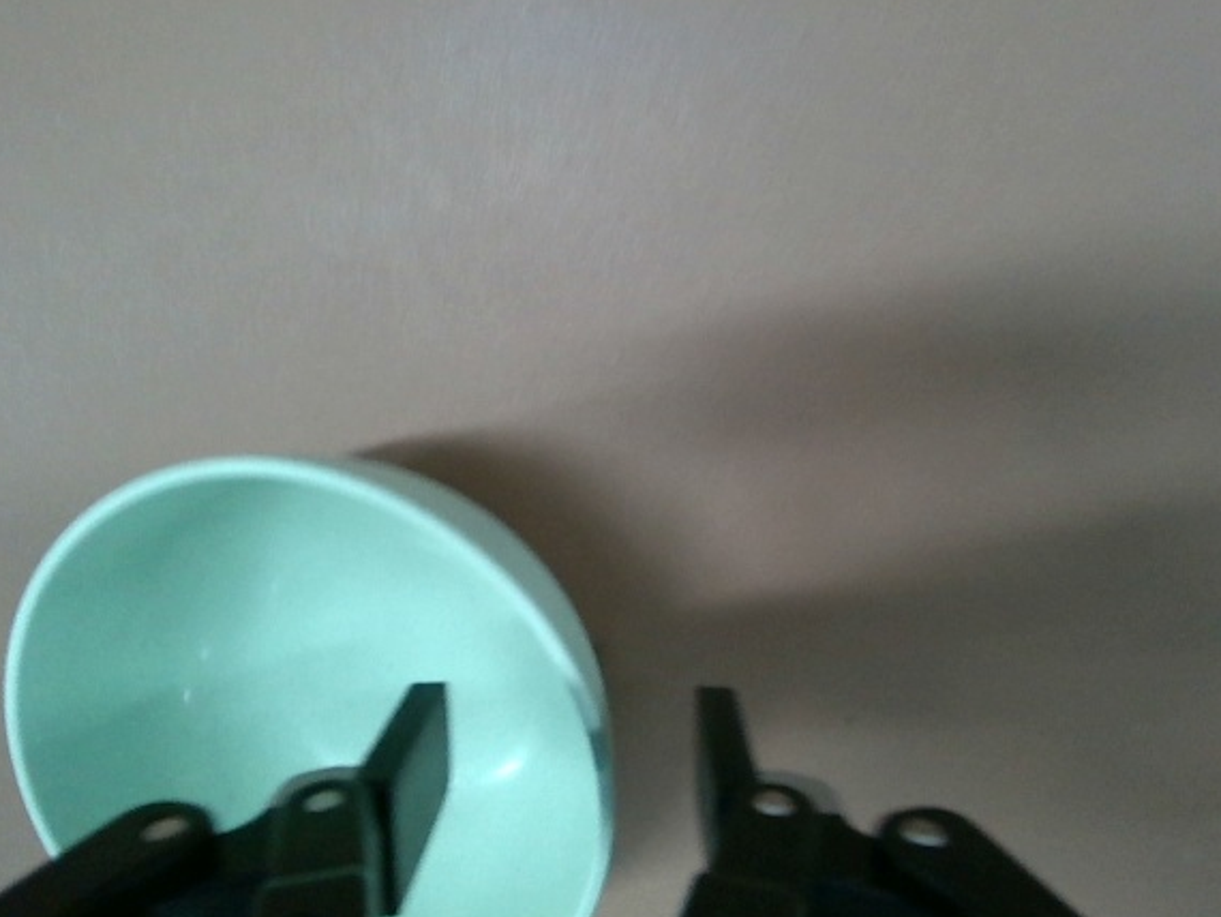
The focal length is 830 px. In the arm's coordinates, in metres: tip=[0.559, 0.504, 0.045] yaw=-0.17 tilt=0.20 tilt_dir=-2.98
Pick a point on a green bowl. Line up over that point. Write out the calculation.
Green bowl: pixel (223, 630)
Going straight down, the gripper lands at: (596, 687)
Offset right in the image ~ -0.101 m
Offset up in the image ~ 0.001 m
Image right, in the arm's axes = (cos(yaw), sin(yaw)) = (cos(-0.17), sin(-0.17)) = (0.986, -0.169)
Image up, in the arm's axes = (-sin(yaw), cos(yaw)) = (0.169, 0.986)
Move = offset right * image right + offset up * image up = -0.101 * (0.986, -0.169) + 0.001 * (0.169, 0.986) = (-0.099, 0.018) m
New position = tip + move = (0.559, 0.504) + (-0.099, 0.018) = (0.460, 0.522) m
Distance to move = sqrt((-0.099)**2 + 0.018**2) = 0.101 m
Lined up already (within 0.02 m)? 0.101 >= 0.02, so no
